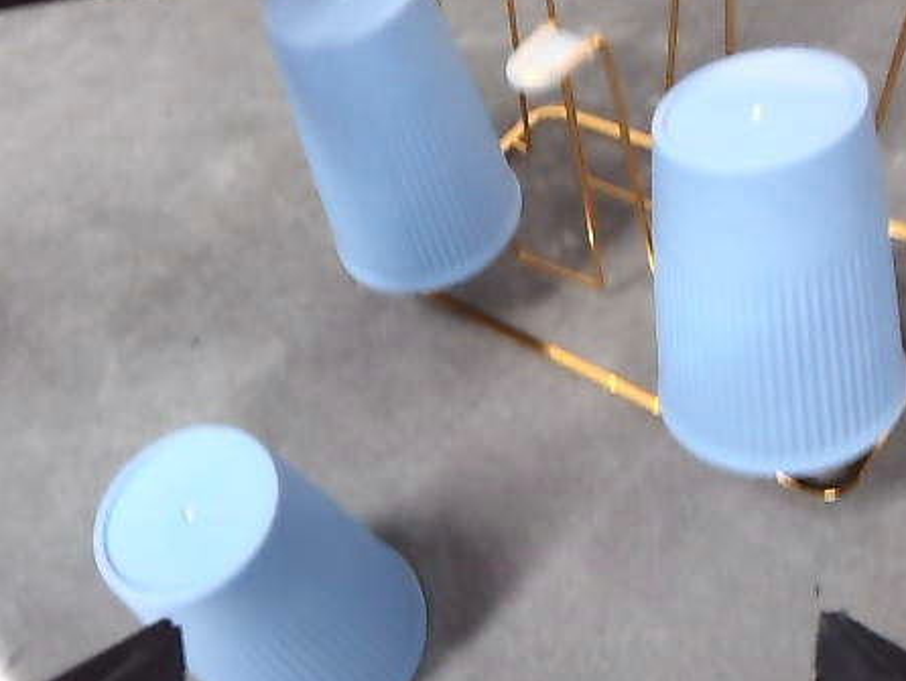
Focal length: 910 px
Operator: How should I move, left or right, to get my gripper in line with the cup at pixel 783,366?
Robot: Right
Operator: Along the approach vector, what's the offset from the TCP to the cup at pixel 783,366? Report lengths in centimeters. Round it.
Robot: Roughly 15 centimeters
